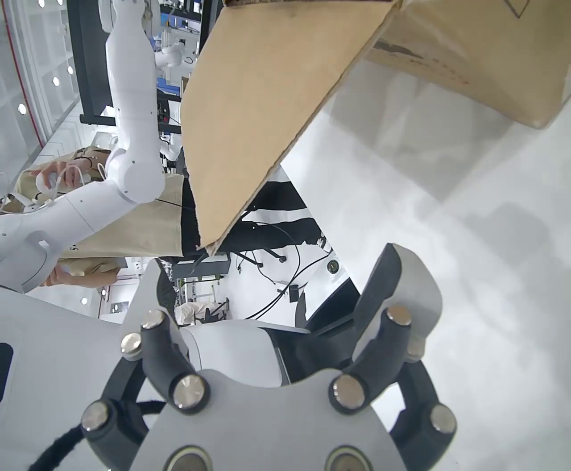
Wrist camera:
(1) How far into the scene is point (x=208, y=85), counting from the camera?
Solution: That's 0.184 meters.
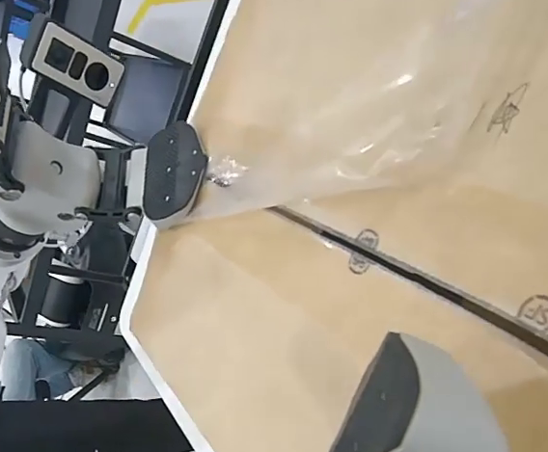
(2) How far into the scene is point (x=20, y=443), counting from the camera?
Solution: That's 0.829 meters.
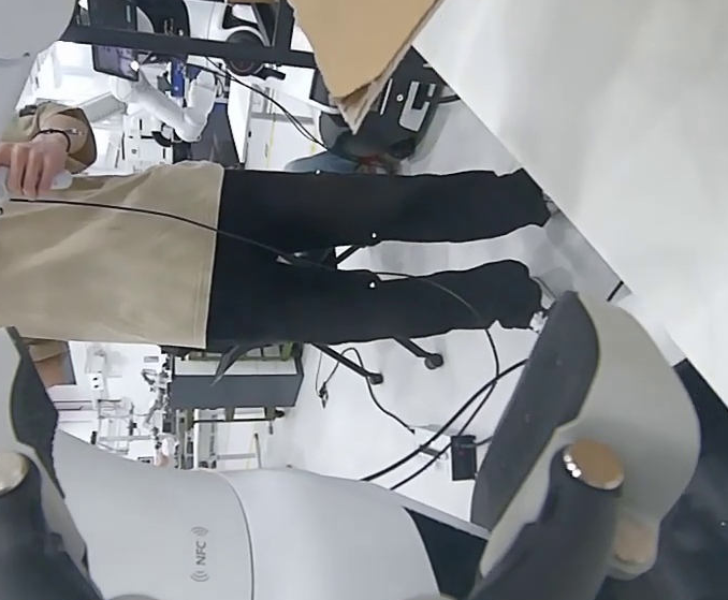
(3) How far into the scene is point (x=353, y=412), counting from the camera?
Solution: That's 1.930 meters.
